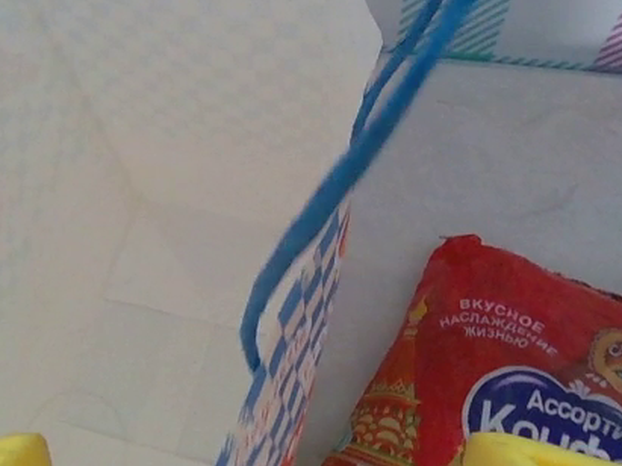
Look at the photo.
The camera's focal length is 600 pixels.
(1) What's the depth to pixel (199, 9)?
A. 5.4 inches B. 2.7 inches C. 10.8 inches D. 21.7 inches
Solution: C
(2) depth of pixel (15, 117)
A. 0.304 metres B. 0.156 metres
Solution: A
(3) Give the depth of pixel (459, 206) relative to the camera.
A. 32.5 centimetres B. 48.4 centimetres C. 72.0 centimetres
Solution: B
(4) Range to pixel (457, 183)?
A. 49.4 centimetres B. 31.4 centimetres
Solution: A
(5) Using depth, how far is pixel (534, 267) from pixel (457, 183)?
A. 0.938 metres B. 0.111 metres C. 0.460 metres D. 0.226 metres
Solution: B
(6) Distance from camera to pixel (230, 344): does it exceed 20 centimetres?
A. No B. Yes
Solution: B
